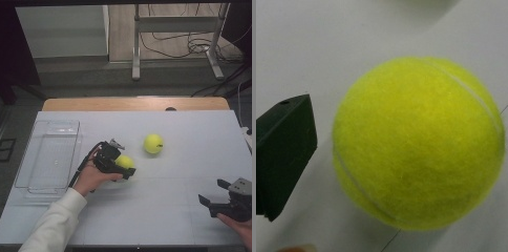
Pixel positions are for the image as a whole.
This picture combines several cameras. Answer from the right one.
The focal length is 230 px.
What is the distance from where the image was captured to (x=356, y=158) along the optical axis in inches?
3.02

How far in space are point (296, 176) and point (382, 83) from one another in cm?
4.4

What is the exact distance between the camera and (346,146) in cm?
7.9

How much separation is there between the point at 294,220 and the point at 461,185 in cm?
7.9

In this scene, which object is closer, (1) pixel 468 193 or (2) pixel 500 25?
(1) pixel 468 193

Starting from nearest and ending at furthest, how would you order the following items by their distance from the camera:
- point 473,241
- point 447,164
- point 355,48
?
1. point 447,164
2. point 473,241
3. point 355,48

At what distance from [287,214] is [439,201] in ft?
0.241

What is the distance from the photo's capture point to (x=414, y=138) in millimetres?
70

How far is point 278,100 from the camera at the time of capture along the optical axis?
125 mm

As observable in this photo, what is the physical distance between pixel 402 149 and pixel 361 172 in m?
0.016

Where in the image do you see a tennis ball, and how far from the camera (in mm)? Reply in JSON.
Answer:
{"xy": [418, 143], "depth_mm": 70}

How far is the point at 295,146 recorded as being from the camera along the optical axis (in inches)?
3.21

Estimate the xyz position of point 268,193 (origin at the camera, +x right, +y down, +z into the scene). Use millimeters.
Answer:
(-32, 19, 68)

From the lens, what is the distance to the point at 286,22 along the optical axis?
0.139 m

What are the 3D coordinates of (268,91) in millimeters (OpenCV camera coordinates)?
(-60, -18, 126)

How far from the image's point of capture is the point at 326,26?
5.53 inches

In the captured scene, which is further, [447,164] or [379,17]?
[379,17]

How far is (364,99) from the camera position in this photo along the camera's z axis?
7.9 cm
